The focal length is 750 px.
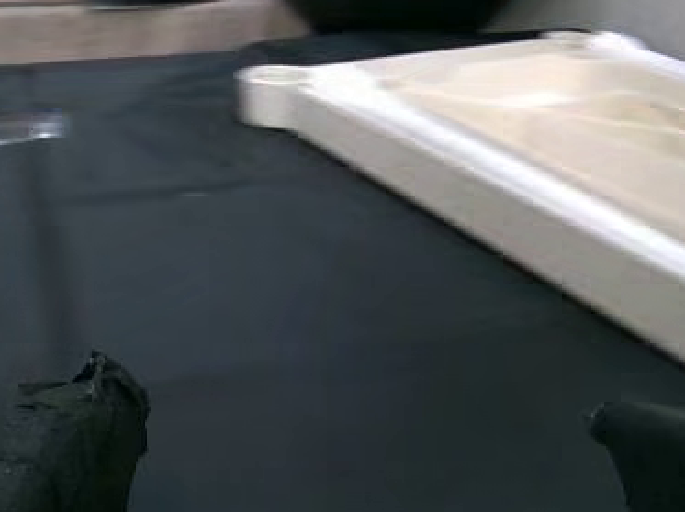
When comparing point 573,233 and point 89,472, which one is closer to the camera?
point 89,472

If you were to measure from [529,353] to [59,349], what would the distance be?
20.0cm

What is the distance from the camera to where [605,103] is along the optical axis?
60.4 cm

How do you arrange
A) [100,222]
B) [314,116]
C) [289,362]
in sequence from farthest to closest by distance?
[314,116]
[100,222]
[289,362]

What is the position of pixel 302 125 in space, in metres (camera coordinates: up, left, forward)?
(0.098, 0.030, 0.572)

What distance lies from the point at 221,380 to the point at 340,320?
0.222 feet

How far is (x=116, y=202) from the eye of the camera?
44.7cm

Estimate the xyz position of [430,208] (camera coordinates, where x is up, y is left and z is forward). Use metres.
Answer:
(0.029, -0.053, 0.457)

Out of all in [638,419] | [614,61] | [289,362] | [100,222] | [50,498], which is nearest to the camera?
[50,498]

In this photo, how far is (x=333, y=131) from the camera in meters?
0.540

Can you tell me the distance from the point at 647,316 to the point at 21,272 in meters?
0.299

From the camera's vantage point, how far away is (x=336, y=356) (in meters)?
0.315

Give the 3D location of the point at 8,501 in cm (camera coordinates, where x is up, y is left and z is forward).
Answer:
(-2.2, 3.0, 6.5)

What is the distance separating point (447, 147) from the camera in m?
0.465

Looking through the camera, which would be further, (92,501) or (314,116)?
(314,116)

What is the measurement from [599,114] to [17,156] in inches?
16.49

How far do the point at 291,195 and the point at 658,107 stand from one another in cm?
30.9

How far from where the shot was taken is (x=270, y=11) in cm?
101.3

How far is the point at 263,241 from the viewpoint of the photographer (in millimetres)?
409

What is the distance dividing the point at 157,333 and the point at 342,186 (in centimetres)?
19.5

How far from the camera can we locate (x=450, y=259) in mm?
401

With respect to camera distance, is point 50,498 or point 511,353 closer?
point 50,498

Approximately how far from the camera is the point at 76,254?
38.7 cm
